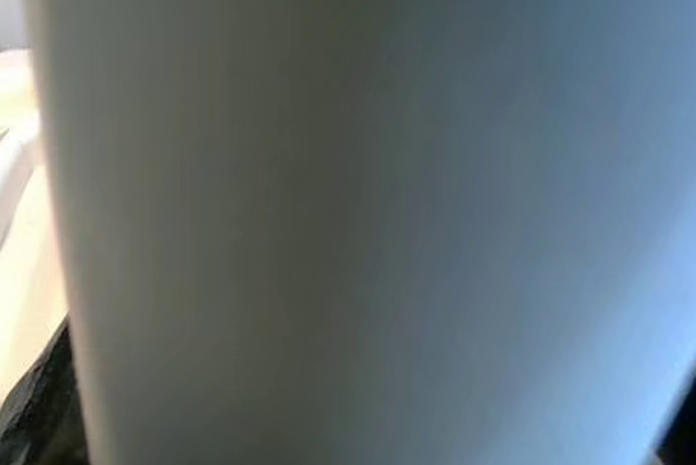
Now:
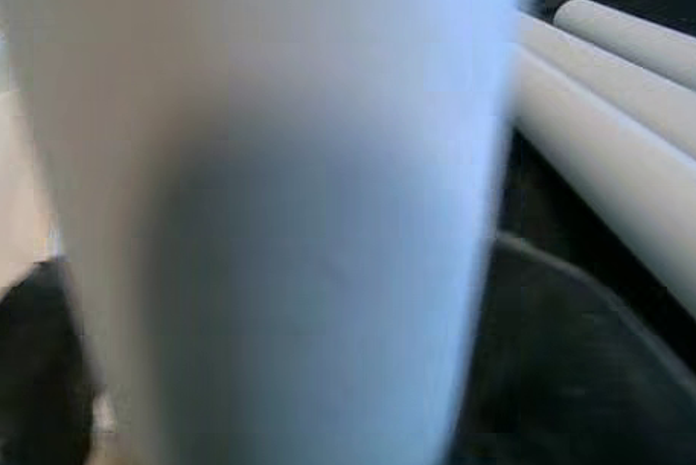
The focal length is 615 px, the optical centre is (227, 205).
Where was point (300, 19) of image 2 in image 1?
out of view
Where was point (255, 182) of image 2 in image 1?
out of view
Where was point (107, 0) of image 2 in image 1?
out of view
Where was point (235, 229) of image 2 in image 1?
out of view
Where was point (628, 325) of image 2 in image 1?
on the gripper
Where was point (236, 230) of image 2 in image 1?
out of view
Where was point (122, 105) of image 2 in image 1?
out of view
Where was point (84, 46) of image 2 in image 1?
out of view
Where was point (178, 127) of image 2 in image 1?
out of view
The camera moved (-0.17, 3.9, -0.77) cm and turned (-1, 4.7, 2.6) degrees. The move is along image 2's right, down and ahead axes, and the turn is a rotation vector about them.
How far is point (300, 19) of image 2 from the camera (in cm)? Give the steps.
Same point in image 1: out of view, so can't triangulate
Depth ≈ 3.9 cm
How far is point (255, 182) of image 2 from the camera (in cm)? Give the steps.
Same point in image 1: out of view, so can't triangulate
Depth ≈ 4.5 cm
